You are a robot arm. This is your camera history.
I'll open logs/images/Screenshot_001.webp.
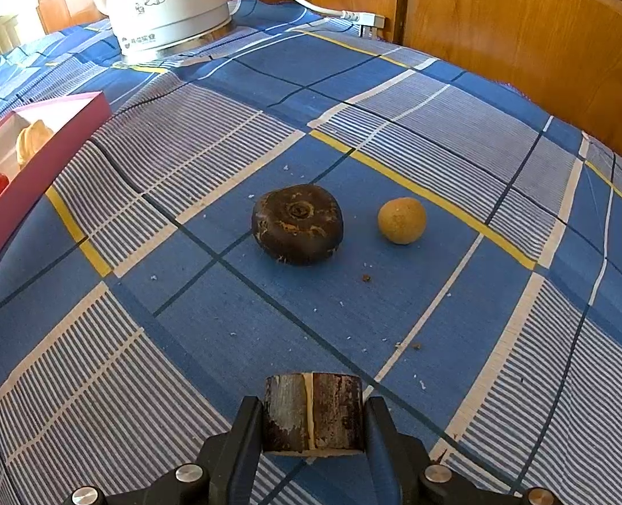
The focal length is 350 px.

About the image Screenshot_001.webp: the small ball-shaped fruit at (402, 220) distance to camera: 0.170 m
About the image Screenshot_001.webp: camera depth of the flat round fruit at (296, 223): 0.158 m
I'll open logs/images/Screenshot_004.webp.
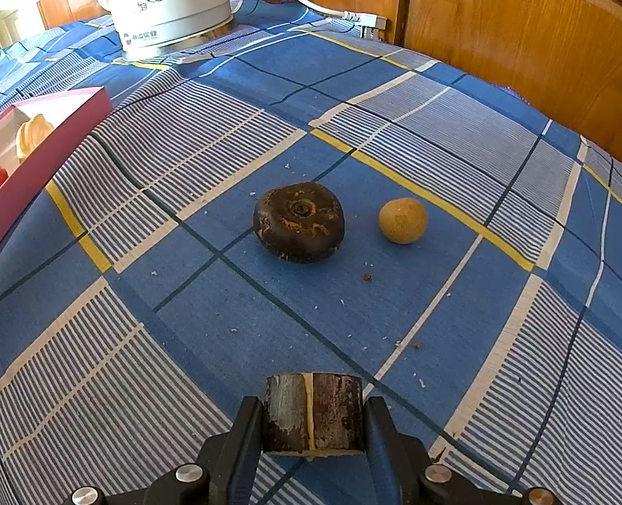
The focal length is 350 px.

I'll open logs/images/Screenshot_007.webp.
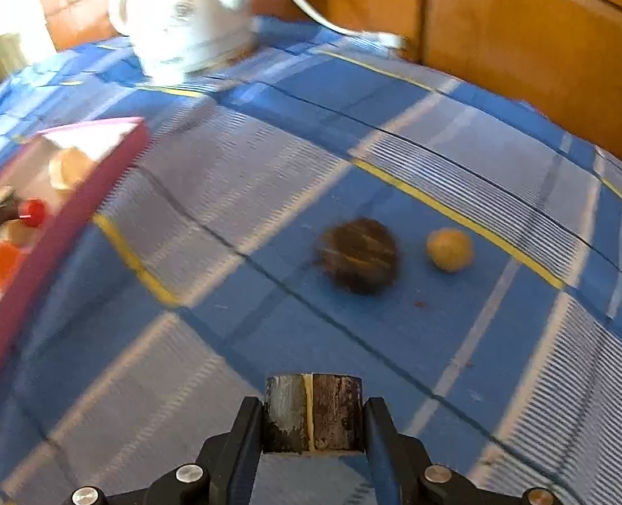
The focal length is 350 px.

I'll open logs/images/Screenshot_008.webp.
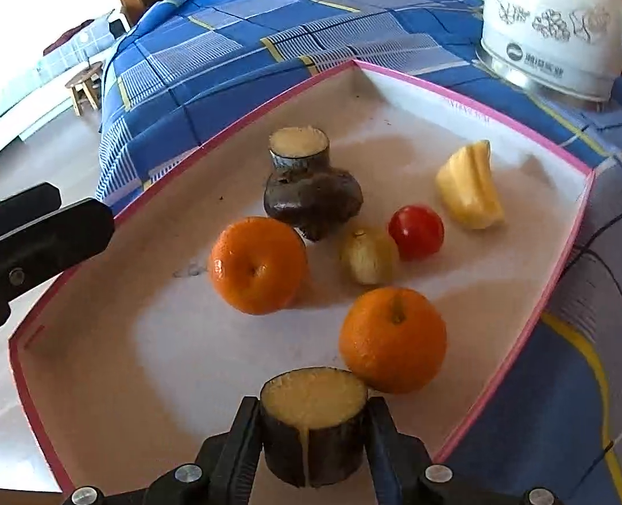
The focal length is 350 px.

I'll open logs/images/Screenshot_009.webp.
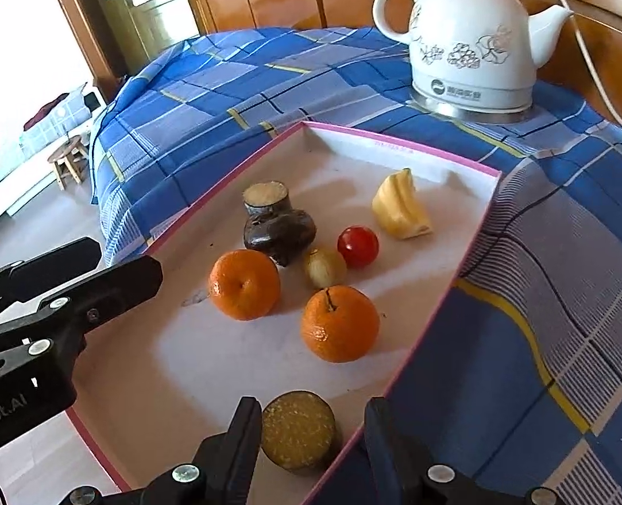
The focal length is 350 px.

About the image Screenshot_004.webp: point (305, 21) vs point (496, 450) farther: Point (305, 21)
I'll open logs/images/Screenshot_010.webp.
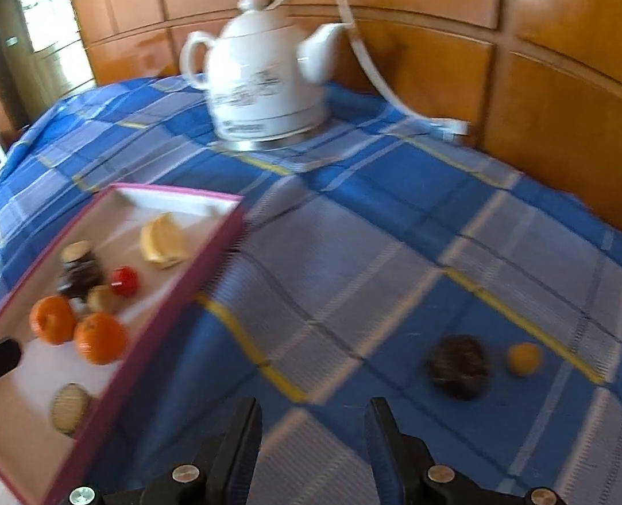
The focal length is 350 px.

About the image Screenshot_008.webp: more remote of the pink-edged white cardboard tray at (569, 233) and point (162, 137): Point (162, 137)
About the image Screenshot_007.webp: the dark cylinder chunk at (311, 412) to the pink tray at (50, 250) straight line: 0.217 m
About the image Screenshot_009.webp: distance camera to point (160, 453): 0.162 m
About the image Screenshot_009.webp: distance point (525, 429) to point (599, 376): 0.067 m
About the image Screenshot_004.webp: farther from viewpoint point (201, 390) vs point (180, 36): Point (180, 36)
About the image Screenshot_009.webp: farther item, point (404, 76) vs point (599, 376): Point (404, 76)
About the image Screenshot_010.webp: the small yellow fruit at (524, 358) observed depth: 0.202 m
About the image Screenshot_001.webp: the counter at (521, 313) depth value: 0.154 m
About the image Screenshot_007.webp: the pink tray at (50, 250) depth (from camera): 0.200 m
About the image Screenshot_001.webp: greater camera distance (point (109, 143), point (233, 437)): Point (109, 143)
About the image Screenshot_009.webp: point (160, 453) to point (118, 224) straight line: 0.249 m
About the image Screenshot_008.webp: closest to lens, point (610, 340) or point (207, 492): Point (207, 492)
